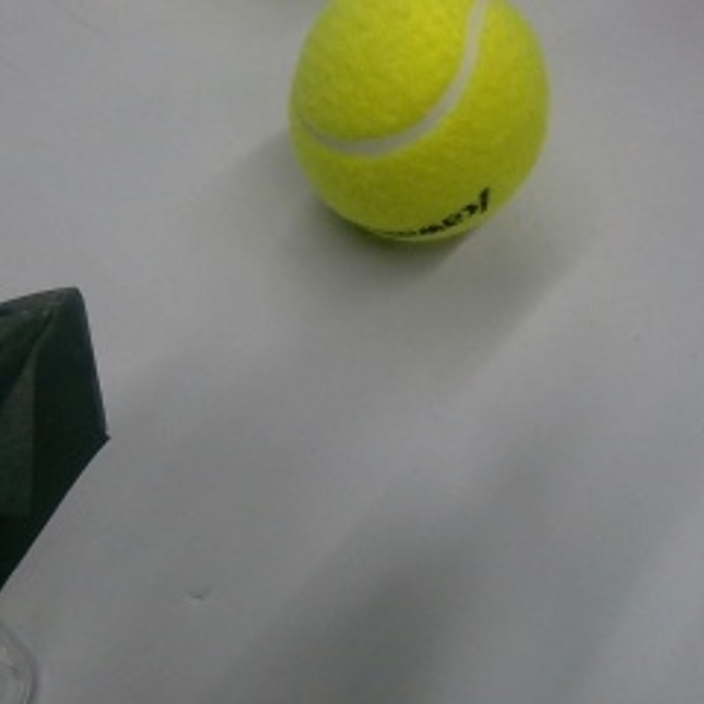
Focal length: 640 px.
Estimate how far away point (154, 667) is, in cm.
13.4
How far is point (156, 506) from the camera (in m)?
0.15
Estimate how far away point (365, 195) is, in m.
0.16
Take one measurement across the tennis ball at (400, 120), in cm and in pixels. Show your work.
Physical size ≈ 6.2 cm
Endpoints: (291, 120), (544, 120)
Size in pixels = 544 - 291 = 253 px
